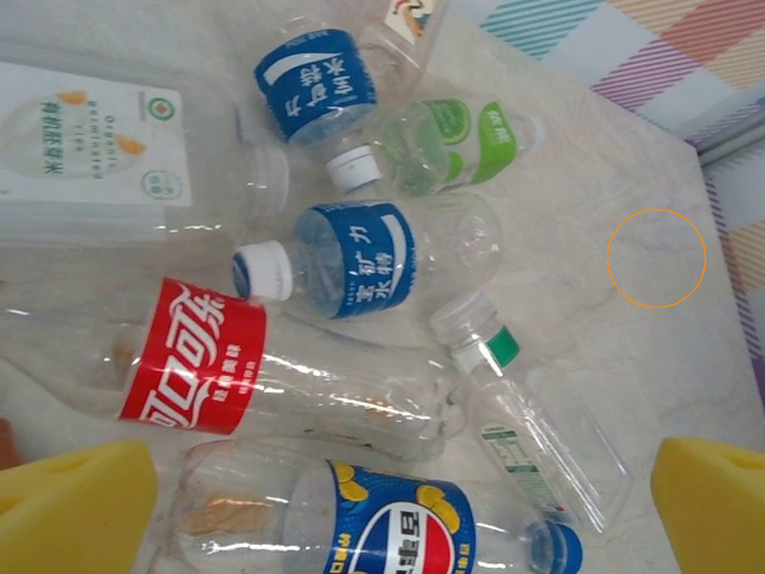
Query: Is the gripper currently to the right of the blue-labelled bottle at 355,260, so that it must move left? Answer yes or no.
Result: Yes.
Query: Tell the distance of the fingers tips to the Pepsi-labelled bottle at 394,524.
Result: Approximately 5.7 inches.
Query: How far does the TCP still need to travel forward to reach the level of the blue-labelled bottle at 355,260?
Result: Approximately 6.3 inches.
